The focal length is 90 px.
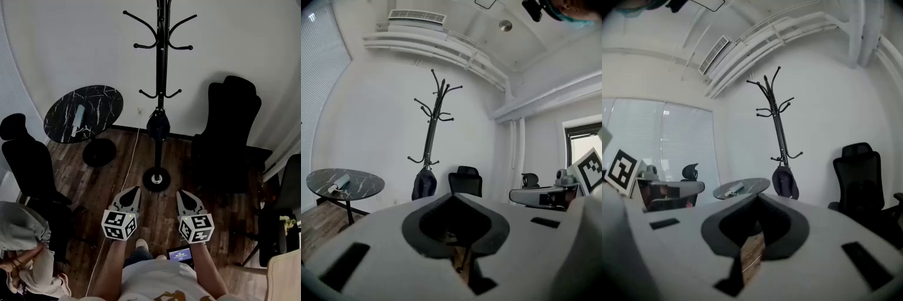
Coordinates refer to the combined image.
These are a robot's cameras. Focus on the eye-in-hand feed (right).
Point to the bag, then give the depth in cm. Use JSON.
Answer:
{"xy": [785, 180], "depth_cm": 47.4}

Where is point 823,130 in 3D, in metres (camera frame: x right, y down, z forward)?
(0.841, -0.232, 0.859)

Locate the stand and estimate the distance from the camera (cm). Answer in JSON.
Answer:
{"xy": [777, 112], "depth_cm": 57.8}

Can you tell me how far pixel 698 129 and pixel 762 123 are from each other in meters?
1.381

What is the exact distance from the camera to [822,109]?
2.758 ft

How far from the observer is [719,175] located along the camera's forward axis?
1890mm

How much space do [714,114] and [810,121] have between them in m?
2.055

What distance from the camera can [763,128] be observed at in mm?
1410

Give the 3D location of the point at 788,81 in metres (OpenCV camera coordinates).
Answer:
(0.535, -1.040, 1.070)

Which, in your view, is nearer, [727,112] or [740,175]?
[740,175]

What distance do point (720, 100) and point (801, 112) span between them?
2.061 metres

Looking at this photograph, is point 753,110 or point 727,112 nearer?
point 753,110

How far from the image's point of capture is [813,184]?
95.6cm

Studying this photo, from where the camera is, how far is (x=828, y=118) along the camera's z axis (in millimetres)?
809

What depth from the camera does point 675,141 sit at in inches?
56.01

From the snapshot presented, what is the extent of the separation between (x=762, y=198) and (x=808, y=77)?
1.526 meters

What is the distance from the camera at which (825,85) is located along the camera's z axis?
769mm

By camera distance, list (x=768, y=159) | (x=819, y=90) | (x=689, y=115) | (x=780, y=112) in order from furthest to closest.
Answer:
(x=689, y=115) → (x=768, y=159) → (x=819, y=90) → (x=780, y=112)

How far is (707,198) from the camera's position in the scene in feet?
5.369
